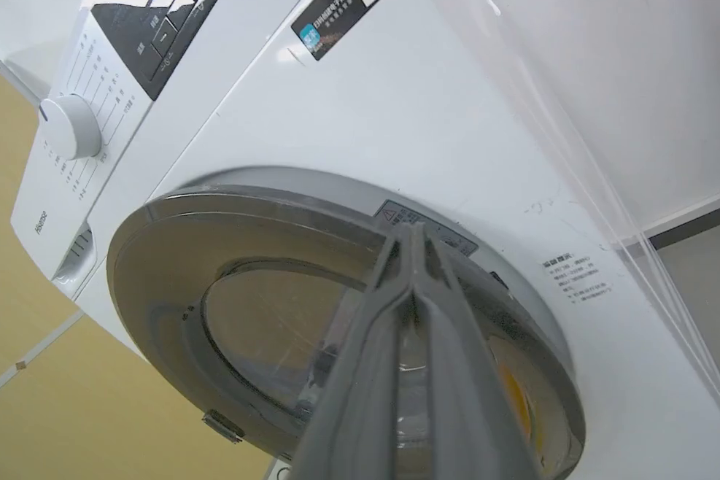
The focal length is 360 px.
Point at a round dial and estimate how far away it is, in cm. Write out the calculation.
Location: (71, 128)
Edge pixels: (64, 95), (75, 158)
Size in the image = sqrt((75 - 64)^2 + (158 - 95)^2) = 64 px
Real size: about 5.5 cm
Depth = focal length * real size / size in the image = 360 * 5.5 / 64 = 30.9 cm
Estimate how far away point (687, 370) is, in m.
0.289
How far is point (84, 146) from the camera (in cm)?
31.7
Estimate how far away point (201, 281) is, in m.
0.357
